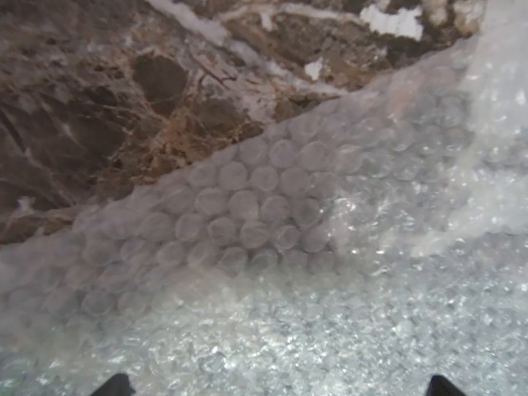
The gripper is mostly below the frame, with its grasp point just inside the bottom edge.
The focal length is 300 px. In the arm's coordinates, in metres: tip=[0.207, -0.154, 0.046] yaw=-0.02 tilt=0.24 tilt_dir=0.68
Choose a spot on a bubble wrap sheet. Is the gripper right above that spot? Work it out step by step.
Bubble wrap sheet: at (342, 261)
Where the gripper would land: (261, 316)
Gap right in the picture: about 0.035 m
Gap up in the picture: about 0.021 m
Picture right, in the arm's axes = (cos(yaw), sin(yaw)) = (cos(-0.02), sin(-0.02)) = (1.000, -0.020)
Picture up, in the arm's axes = (-sin(yaw), cos(yaw)) = (0.020, 1.000)
Move = gap right * picture right + gap up * picture up = 0.035 * (1.000, -0.020) + 0.021 * (0.020, 1.000) = (0.035, 0.020) m
Goal = tip + move = (0.207, -0.154) + (0.035, 0.020) = (0.242, -0.134) m
Length of the move = sqrt(0.035^2 + 0.020^2) = 0.040 m
Lined up (within 0.02 m)? 0.040 >= 0.02, so no
